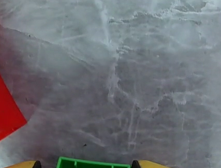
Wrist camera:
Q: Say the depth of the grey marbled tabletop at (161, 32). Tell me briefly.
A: Approximately 10.1 cm.
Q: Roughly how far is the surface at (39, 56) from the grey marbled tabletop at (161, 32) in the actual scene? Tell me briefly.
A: Just about 6.1 cm.
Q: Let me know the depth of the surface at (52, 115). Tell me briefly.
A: Around 10.2 cm.
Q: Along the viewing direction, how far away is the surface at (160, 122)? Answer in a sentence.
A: It's roughly 10.0 cm from the lens.
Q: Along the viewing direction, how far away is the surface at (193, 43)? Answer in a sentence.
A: It's about 10.1 cm away.
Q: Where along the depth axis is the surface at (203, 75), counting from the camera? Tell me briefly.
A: Roughly 10.0 cm from the viewpoint.
